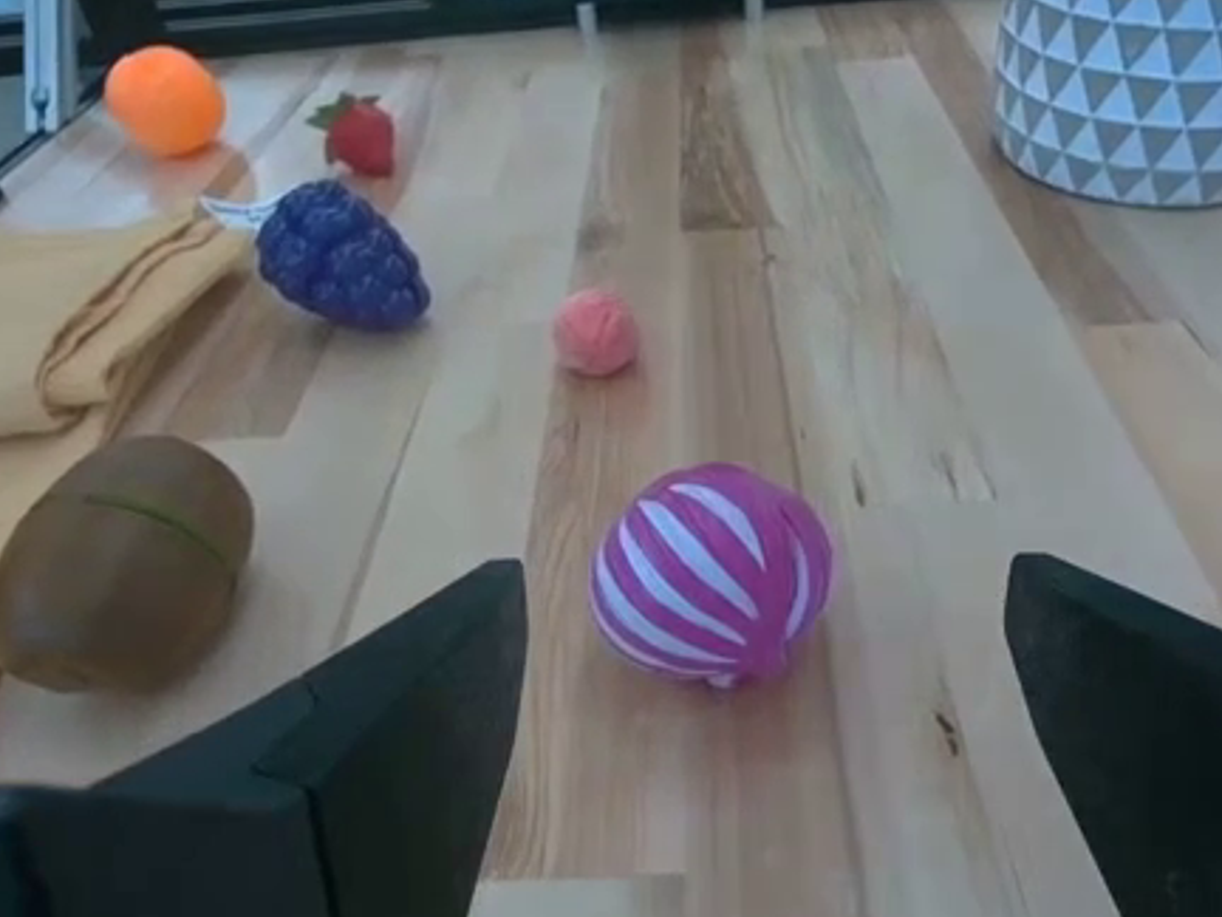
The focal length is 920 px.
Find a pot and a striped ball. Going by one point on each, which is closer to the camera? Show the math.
Pot: at (1152, 58), depth ≈ 32.9 cm
Striped ball: at (714, 575), depth ≈ 18.9 cm
Compare the depths: 18.9 < 32.9
Answer: striped ball
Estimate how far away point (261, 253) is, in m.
0.33
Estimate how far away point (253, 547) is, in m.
0.26
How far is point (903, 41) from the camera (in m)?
0.53
